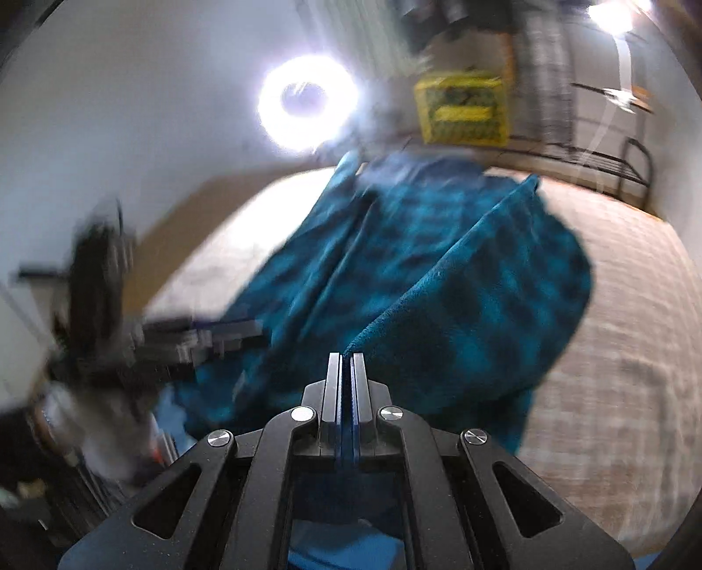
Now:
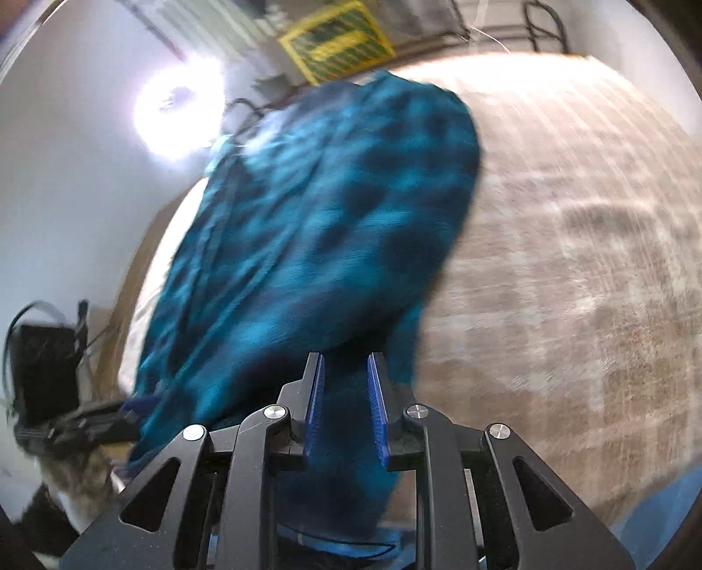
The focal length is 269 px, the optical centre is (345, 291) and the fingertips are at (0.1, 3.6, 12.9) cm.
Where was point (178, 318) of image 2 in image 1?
[288, 320]
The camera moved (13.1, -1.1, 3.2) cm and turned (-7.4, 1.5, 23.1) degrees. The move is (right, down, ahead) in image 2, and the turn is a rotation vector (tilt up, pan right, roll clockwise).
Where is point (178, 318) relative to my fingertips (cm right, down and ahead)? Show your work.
In image 1: (288, 320)
Lens distortion: too large to triangulate
Estimated depth: about 26.9 cm
Right of the camera: about -19.4 cm
Down from the camera: about 3.2 cm
Offset = (right, down, depth) - fingertips = (-19.4, 3.2, 26.9) - (0.1, 3.6, 12.9) = (-19.5, -0.4, 14.0) cm
Between the fingers? no
